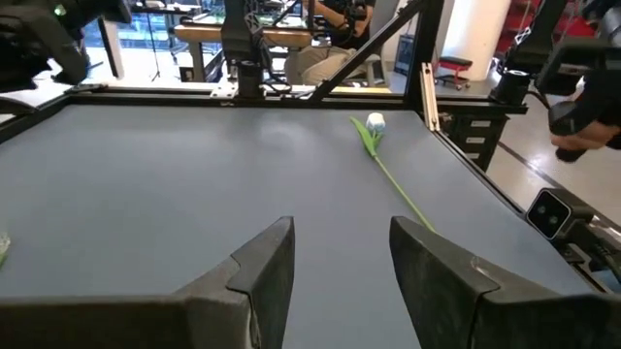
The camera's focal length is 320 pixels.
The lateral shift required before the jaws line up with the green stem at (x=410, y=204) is 11.4 centimetres to the right.
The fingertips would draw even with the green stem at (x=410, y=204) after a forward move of 27.2 centimetres.
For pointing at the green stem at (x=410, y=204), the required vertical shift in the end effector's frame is down.
